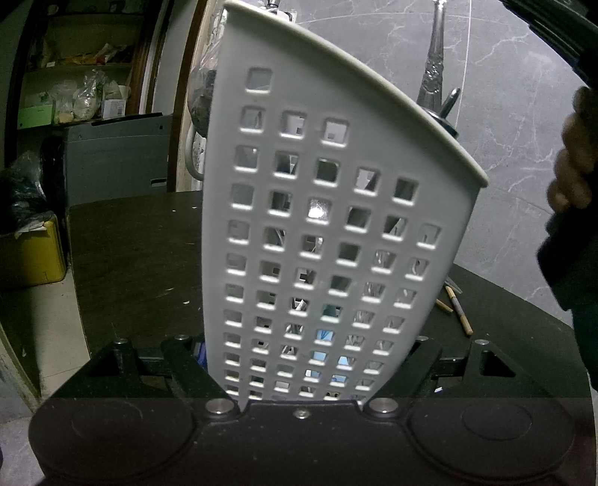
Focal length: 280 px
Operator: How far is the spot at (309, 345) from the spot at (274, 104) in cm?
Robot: 7.5 centimetres
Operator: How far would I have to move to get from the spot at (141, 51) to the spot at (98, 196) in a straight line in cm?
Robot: 117.6 centimetres
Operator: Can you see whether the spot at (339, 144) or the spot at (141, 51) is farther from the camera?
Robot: the spot at (141, 51)
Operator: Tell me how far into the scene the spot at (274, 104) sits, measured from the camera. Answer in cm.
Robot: 6.1 centimetres
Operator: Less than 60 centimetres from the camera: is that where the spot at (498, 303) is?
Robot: yes
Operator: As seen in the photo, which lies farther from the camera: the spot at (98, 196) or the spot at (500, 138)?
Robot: the spot at (98, 196)
